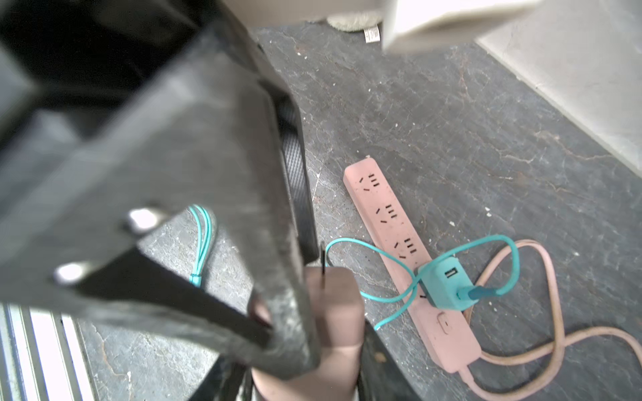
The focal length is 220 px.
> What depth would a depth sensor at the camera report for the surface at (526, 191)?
About 31.2 cm
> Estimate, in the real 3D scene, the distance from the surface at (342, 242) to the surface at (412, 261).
About 8.3 cm
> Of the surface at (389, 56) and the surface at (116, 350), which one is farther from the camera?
The surface at (389, 56)
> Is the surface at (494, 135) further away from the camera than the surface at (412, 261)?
Yes
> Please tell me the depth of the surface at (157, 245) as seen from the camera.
About 28.8 cm
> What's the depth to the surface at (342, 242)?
About 28.8 cm
